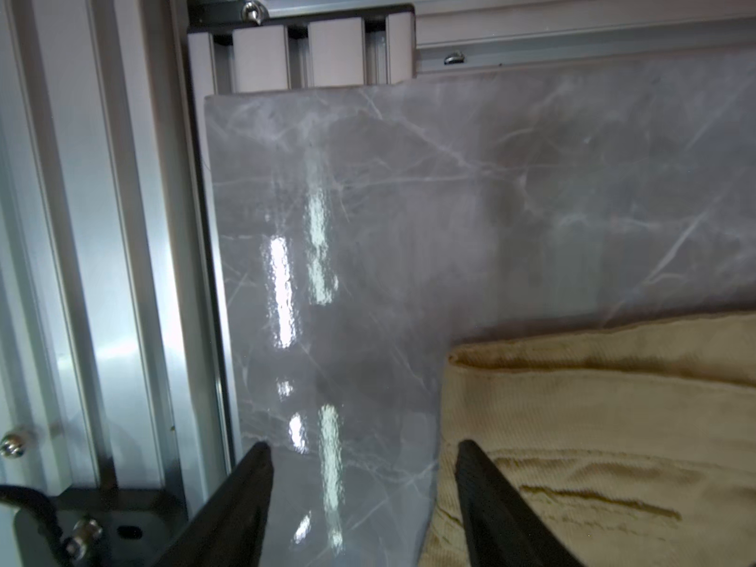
In which lateral direction, left or right, does the cloth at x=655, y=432 sit relative to the gripper?
=> Right
How far in front of the end effector tip, along its axis, is the cloth (millimeters)?
=> 12 millimeters
